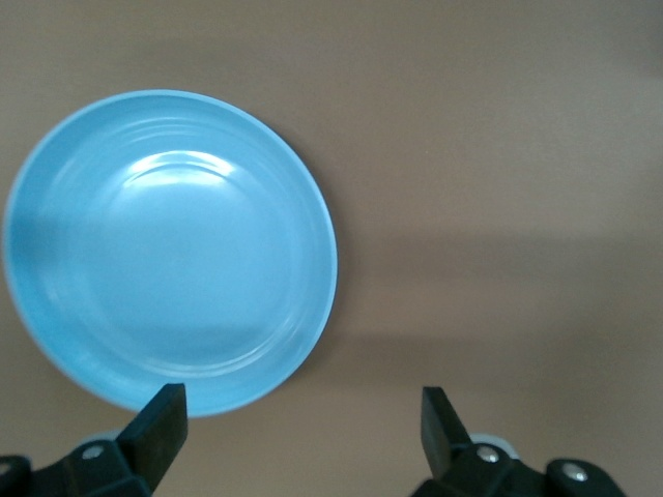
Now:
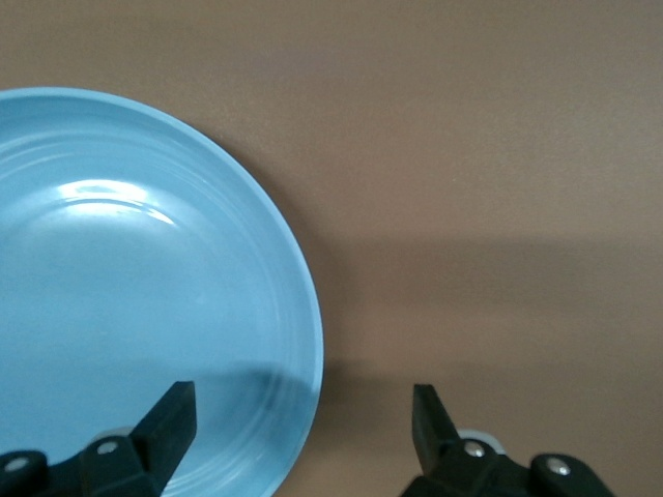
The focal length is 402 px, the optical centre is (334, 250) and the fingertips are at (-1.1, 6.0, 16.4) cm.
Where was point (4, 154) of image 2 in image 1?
[113, 136]
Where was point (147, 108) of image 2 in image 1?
[221, 103]
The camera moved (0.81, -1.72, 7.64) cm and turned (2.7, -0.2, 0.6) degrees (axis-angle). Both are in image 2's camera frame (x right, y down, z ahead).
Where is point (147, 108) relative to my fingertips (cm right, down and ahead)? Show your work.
Match in image 1: (221, 103)
Lens distortion: small
With the camera's turn undone = (221, 103) rotated by (-2.7, 0.2, -0.6) degrees = (223, 125)
Shift in x = 223 - 147 = 76 px
Pixels from centre = 223 - 334 = -111 px
Depth = (focal length * move right - pixels from centre * move ahead) / shift = (402 * 0.81 - (-111) * 7.64) / 76 = (325.62 - (-848.04)) / 76 = 1173.66 / 76 = 15.4 cm
Right of the camera = (x - centre x) * depth / focal length = (147 - 334) * 15.4 / 402 = -7.2 cm
Down from the camera = (y - centre y) * depth / focal length = (108 - 250) * 15.4 / 402 = -5.4 cm
Offset = (right, down, depth) - fingertips = (-7.2, -5.4, 15.4) - (-1.1, 6.0, 16.4) = (-6.1, -11.4, -1.0) cm
Is that point where the fingertips would close? no
